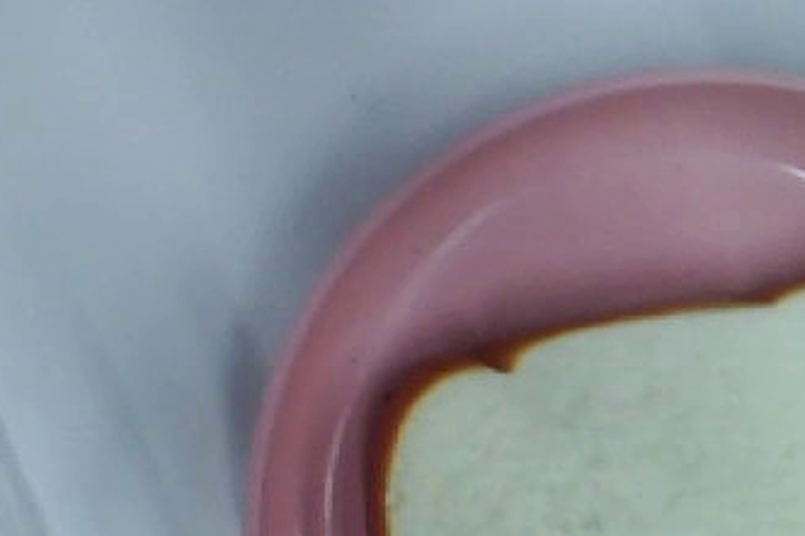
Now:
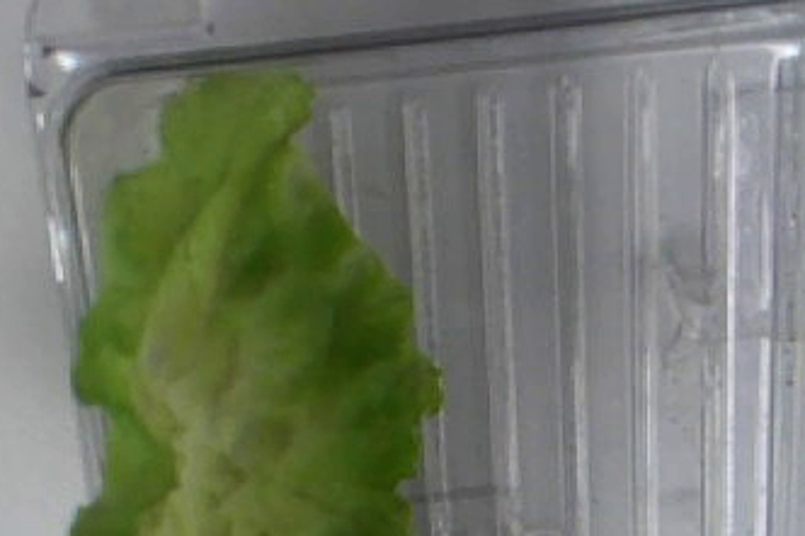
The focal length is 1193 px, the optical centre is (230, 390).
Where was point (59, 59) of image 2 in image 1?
out of view
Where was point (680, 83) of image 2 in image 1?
out of view
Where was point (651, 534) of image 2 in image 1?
out of view
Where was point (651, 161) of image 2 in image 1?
out of view
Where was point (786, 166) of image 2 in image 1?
out of view
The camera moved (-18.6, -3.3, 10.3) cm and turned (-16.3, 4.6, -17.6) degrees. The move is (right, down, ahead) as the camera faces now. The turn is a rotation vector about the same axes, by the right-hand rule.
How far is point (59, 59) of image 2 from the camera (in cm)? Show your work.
In image 1: out of view, so can't triangulate
Depth ~ 17.3 cm
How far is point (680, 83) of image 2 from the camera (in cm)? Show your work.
In image 1: out of view, so can't triangulate
Depth ~ 17.8 cm
